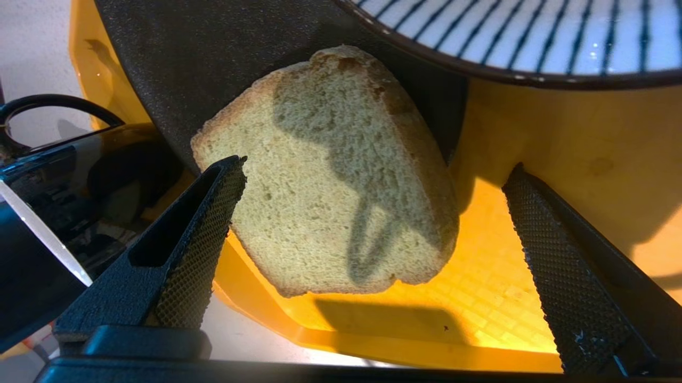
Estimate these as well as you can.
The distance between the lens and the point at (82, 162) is 19.1 cm.
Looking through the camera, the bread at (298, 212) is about 15.1 cm away.
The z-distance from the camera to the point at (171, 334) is 6.1 cm.
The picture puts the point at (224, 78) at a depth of 15.7 cm.
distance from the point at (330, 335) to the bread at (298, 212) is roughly 16.4 cm
